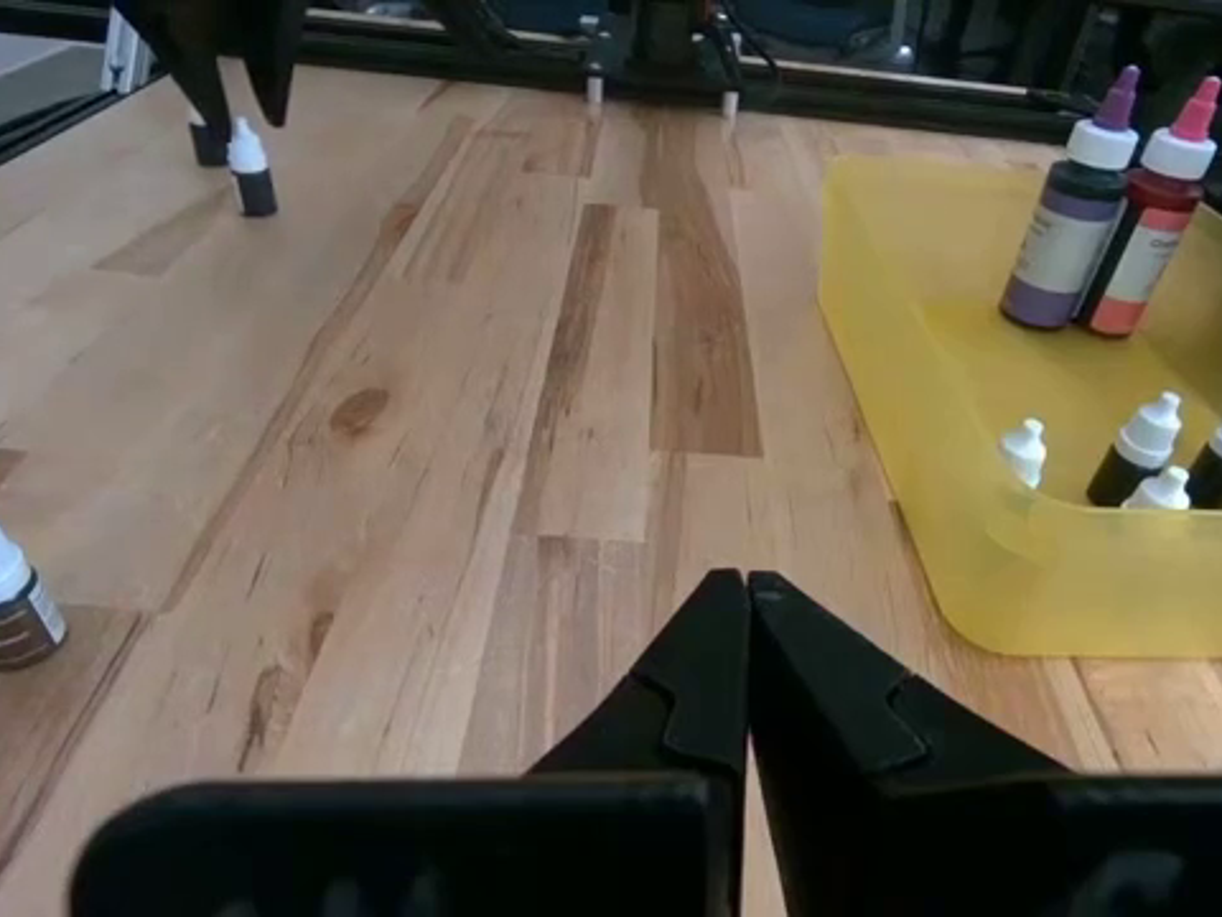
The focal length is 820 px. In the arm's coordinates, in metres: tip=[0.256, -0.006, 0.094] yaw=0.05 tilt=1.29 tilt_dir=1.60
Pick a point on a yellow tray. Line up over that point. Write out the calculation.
Yellow tray: pixel (940, 520)
Where the gripper would land: below the picture
Offset right in the picture ≈ 0.084 m
Offset up in the picture ≈ 0.115 m
Picture right, in the arm's axes = (cos(yaw), sin(yaw)) = (cos(0.05), sin(0.05)) = (0.999, 0.050)
Picture up, in the arm's axes = (-sin(yaw), cos(yaw)) = (-0.050, 0.999)
Move = offset right * picture right + offset up * picture up = 0.084 * (0.999, 0.050) + 0.115 * (-0.050, 0.999) = (0.078, 0.119) m
New position = tip + move = (0.256, -0.006) + (0.078, 0.119) = (0.334, 0.113) m
Distance to move = sqrt(0.078^2 + 0.119^2) = 0.142 m
Lined up before the move (within 0.02 m)? 0.142 >= 0.02, so no
